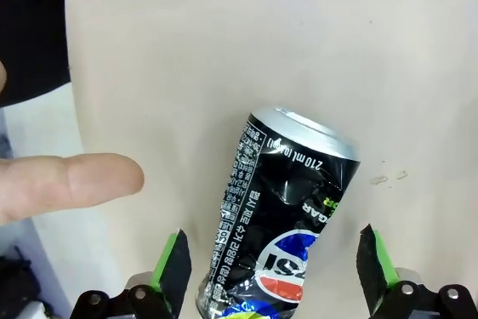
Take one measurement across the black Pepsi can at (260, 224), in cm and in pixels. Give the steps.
Physical size ≈ 4.1 cm
Edges: (221, 208), (310, 246)
Apparent size = √((310 − 221)² + (246 − 208)²) = 97 px
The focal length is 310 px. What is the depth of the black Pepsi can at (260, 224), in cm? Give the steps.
Distance = focal length × physical size / apparent size = 310 × 4.1 / 97 = 13.1 cm
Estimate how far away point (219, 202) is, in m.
0.170
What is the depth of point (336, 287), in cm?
18.3
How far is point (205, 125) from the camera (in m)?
0.159
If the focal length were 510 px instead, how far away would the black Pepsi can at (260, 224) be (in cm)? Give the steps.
Distance = focal length × physical size / apparent size = 510 × 4.1 / 97 = 21.6 cm
